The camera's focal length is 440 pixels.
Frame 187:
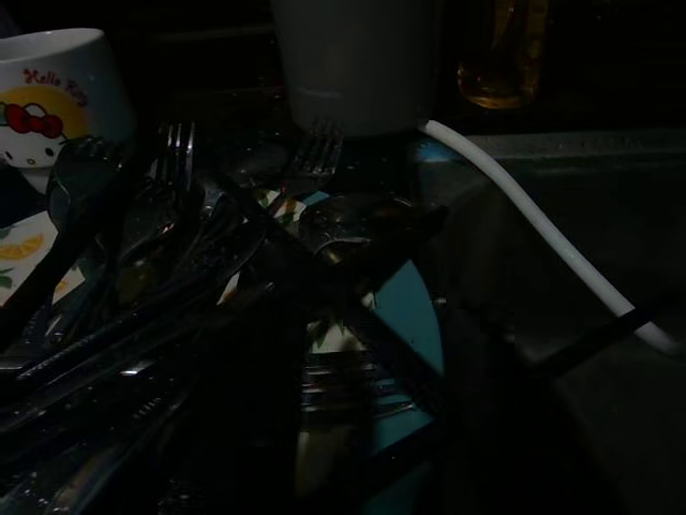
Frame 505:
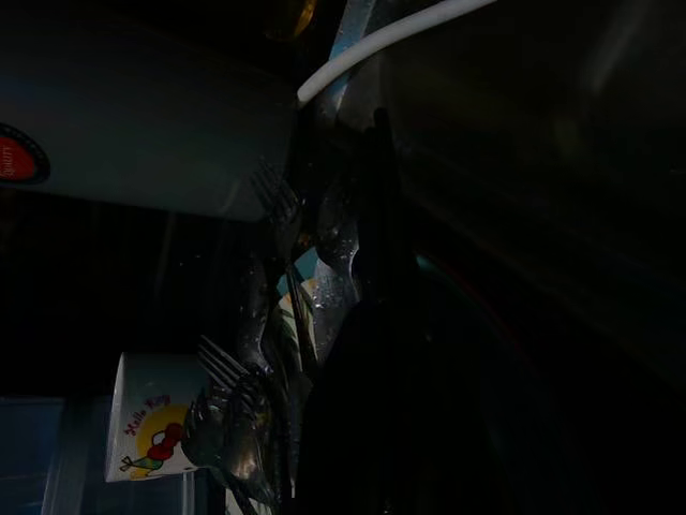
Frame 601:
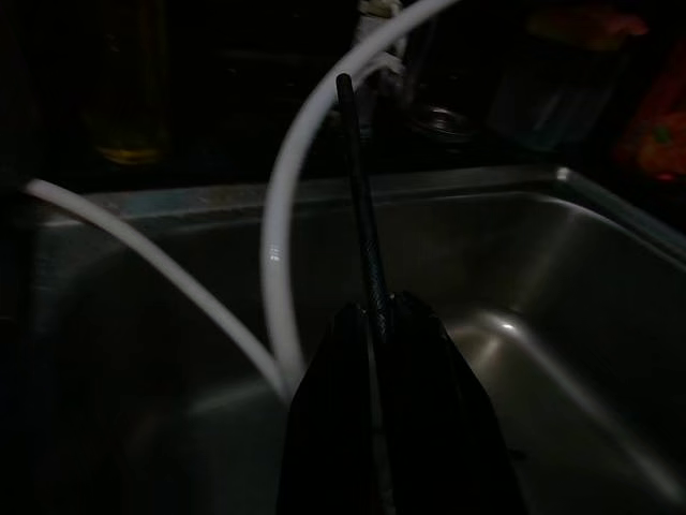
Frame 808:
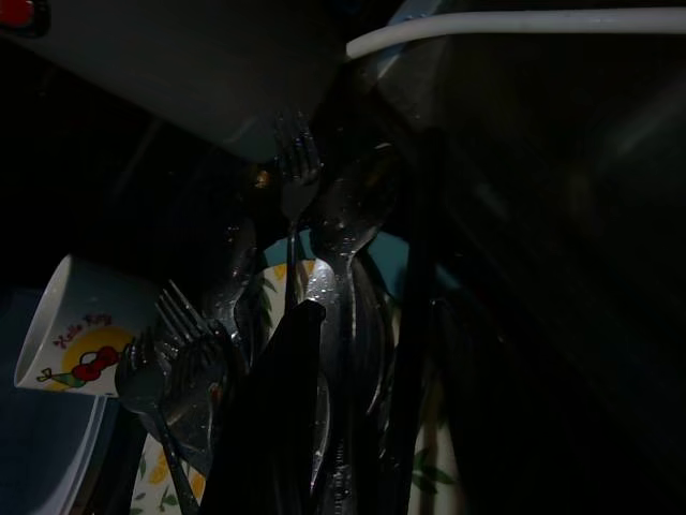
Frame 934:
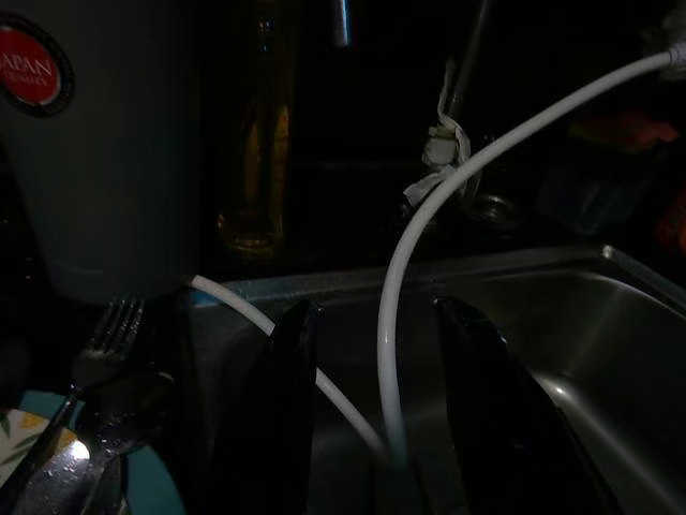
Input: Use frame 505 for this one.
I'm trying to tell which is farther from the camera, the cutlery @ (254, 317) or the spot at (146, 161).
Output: the spot at (146, 161)
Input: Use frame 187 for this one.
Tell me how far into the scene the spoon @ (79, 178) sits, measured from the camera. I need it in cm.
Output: about 15.8 cm
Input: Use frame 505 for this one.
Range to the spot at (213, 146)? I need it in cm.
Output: about 27.3 cm
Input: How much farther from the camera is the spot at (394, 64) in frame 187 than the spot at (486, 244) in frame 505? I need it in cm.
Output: 12.0 cm
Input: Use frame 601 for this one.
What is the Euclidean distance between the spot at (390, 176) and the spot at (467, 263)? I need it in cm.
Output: about 15.7 cm
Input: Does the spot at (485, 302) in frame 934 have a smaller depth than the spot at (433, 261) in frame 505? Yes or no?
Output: no
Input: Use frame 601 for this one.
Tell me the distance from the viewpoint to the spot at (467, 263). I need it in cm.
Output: about 49.1 cm
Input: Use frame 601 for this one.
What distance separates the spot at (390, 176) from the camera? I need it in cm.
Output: about 39.6 cm
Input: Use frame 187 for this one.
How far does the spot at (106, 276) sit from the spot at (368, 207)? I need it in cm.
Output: about 9.5 cm
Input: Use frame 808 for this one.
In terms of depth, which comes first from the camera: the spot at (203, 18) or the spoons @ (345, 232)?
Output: the spoons @ (345, 232)
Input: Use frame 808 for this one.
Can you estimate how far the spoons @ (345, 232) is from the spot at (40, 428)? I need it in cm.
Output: about 31.6 cm
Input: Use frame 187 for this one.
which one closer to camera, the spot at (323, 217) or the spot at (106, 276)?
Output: the spot at (106, 276)
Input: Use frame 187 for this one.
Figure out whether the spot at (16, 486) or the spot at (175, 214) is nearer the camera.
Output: the spot at (16, 486)
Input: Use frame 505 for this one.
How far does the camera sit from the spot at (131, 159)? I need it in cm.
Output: about 25.8 cm
